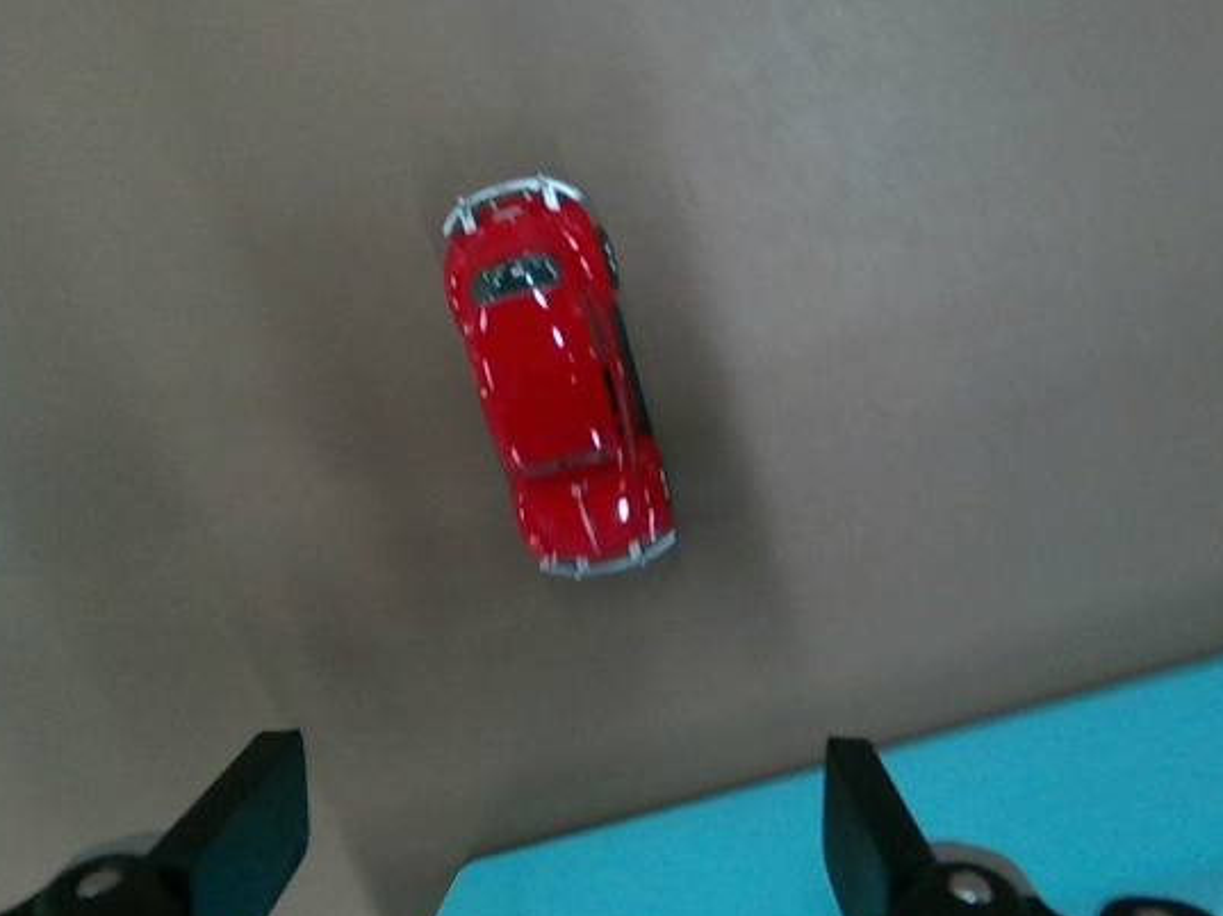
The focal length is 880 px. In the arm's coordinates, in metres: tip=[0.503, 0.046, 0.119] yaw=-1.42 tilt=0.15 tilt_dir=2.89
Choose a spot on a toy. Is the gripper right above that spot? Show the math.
Toy: at (531, 276)
Where the gripper would land: (610, 566)
Error right in the image ~ -0.019 m
Error up in the image ~ 0.082 m
Image right, in the arm's axes = (cos(yaw), sin(yaw)) = (cos(-1.42), sin(-1.42)) = (0.150, -0.989)
Image up, in the arm's axes = (-sin(yaw), cos(yaw)) = (0.989, 0.150)
Move = error right * image right + error up * image up = -0.019 * (0.150, -0.989) + 0.082 * (0.989, 0.150) = (0.078, 0.031) m
Goal = tip + move = (0.503, 0.046) + (0.078, 0.031) = (0.581, 0.077) m
Length of the move = sqrt(0.078**2 + 0.031**2) = 0.084 m
Lined up (within 0.02 m)? 0.084 >= 0.02, so no
